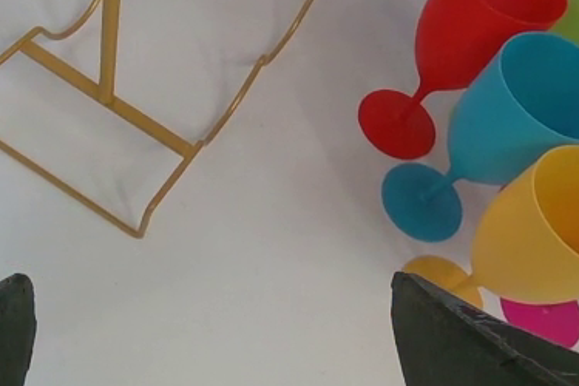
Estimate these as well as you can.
Toward the yellow cup at (578, 226), the red disc at (403, 136) must move in the image in this vertical direction: down.
Moving the yellow cup at (578, 226) over to the red disc at (403, 136) requires a horizontal shift in the frame to the left.
